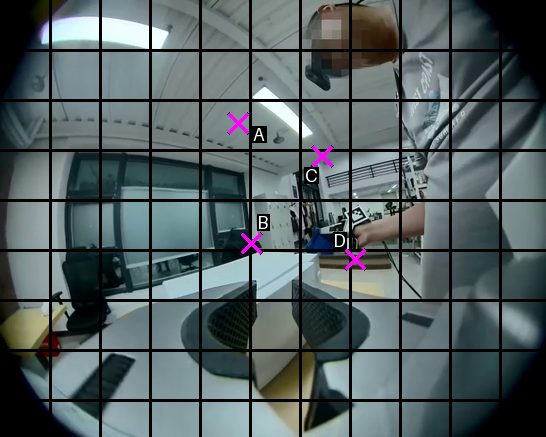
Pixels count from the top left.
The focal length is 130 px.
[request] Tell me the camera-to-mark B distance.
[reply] 1.51 metres
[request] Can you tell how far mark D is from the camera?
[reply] 2.53 metres
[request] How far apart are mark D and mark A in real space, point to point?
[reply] 3.63 metres
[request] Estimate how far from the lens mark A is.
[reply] 1.93 metres
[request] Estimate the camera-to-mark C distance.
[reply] 3.22 metres
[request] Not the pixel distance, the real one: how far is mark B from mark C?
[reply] 3.08 metres
